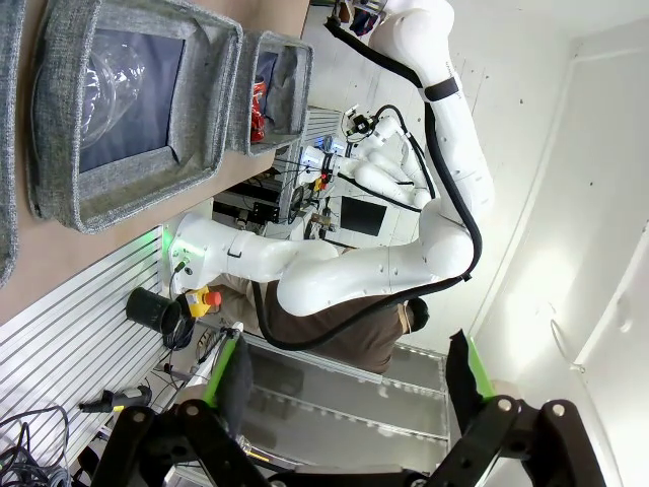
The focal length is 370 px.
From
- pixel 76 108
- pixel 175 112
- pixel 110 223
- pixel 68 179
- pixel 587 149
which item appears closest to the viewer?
pixel 76 108

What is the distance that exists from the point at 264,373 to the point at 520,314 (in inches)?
94.66

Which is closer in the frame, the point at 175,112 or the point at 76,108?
the point at 76,108

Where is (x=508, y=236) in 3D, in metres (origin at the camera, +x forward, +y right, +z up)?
(3.482, 1.859, 0.130)

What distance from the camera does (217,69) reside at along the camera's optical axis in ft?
1.487

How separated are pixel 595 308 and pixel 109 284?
244.9 centimetres

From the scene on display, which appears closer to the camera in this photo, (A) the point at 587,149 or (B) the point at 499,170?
(A) the point at 587,149

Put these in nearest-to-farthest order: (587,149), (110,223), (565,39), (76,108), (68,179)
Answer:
(76,108), (68,179), (110,223), (587,149), (565,39)

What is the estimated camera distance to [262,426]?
2755mm

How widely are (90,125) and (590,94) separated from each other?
3.423 meters

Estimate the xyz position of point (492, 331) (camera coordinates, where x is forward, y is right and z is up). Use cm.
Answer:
(341.2, 166.2, -82.5)

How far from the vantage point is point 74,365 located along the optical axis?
0.557 m

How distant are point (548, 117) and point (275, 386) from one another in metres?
3.660

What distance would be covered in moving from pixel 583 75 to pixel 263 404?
4.120m

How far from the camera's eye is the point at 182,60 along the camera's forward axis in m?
0.431

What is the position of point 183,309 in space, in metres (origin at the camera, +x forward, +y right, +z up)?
(0.937, -0.392, -0.163)

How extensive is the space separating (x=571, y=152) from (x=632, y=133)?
2.898 ft

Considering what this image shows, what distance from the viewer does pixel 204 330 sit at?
115.4 cm

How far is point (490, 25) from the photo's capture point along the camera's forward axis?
9.140ft

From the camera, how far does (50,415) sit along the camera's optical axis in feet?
1.603

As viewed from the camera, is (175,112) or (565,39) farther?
(565,39)

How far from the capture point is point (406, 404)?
3319 millimetres

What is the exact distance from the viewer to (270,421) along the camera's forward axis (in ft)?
9.241
